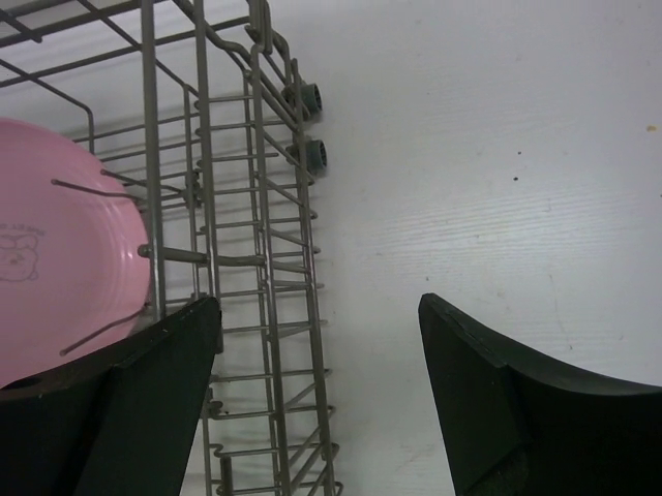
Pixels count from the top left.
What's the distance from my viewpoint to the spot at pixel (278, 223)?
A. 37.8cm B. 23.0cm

A.

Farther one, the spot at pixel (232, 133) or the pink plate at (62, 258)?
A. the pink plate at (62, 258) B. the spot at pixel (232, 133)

B.

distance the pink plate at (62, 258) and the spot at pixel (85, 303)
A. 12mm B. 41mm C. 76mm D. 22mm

B.

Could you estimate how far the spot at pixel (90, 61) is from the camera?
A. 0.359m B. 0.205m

A.

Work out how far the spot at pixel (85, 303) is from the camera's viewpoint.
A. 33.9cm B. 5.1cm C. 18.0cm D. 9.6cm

A.

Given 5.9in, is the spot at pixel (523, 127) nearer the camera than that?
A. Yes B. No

B.

